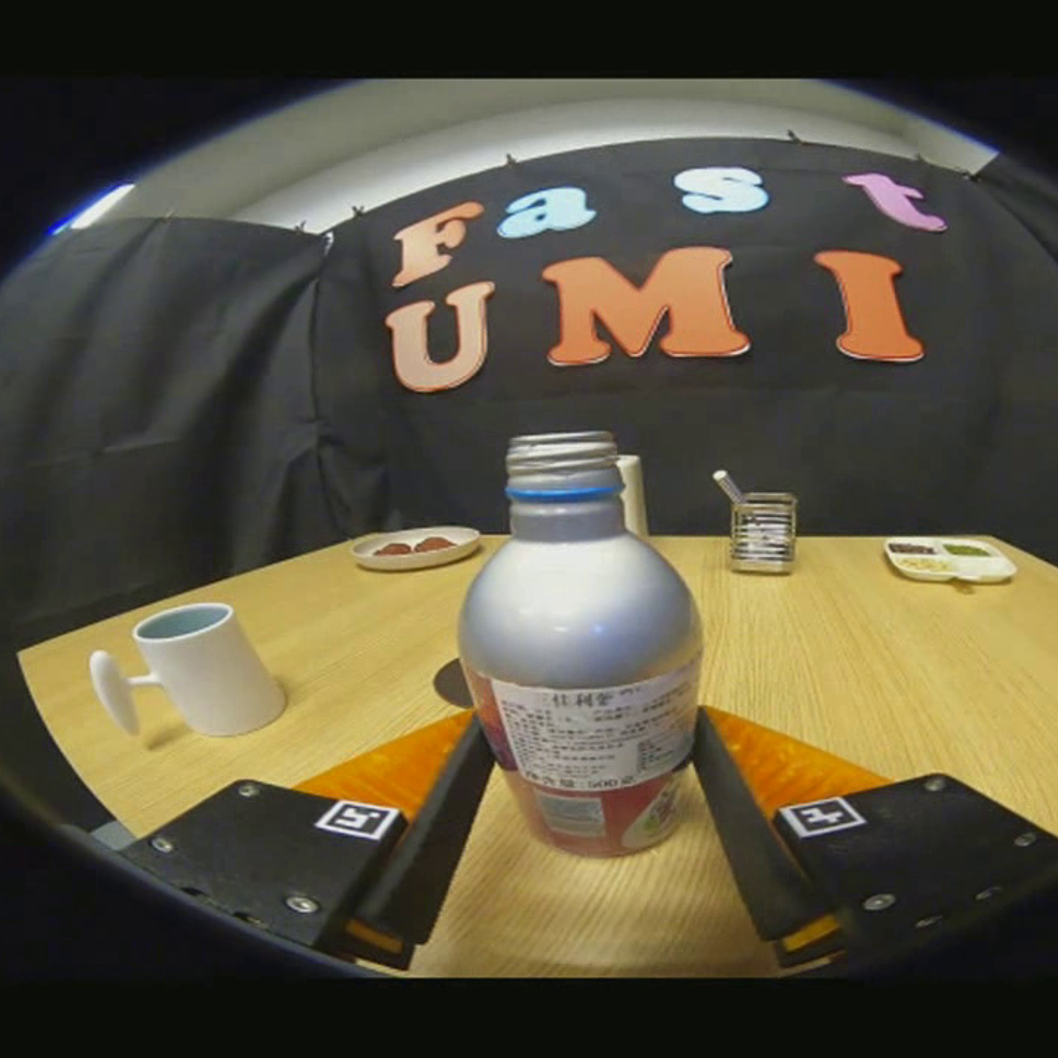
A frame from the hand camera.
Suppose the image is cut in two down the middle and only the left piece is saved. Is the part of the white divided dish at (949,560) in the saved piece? no
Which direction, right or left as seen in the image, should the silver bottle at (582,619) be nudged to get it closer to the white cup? left
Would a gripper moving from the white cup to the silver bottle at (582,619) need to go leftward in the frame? no
